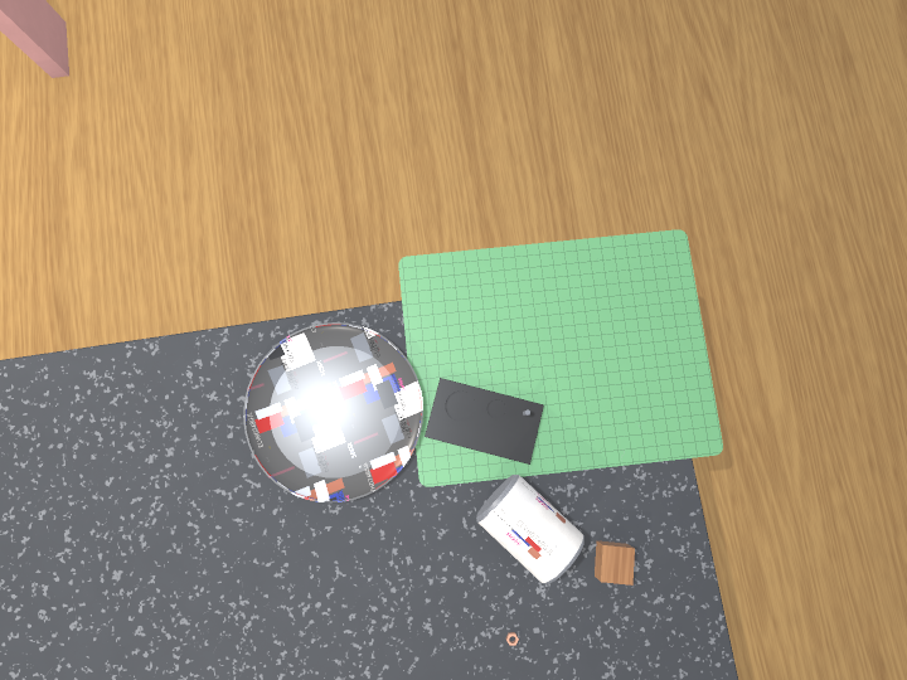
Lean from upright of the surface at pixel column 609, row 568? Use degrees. 89
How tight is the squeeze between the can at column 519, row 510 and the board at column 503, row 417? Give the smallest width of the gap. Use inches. 0.8
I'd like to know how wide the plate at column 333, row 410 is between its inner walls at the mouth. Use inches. 8.6
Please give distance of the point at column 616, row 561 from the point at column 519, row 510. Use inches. 5.5
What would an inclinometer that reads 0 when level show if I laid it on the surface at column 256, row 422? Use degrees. 23
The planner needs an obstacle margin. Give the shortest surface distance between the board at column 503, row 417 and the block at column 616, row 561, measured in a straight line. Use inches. 4.9
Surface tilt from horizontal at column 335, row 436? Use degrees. 0
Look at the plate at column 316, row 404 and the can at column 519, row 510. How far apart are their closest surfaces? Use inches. 4.2
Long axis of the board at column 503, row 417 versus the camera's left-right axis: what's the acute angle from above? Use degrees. 15
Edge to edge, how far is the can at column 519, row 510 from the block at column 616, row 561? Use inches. 1.0
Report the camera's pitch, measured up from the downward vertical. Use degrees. 9
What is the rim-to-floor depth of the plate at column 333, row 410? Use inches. 0.5
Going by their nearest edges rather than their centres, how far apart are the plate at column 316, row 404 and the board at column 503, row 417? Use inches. 0.4
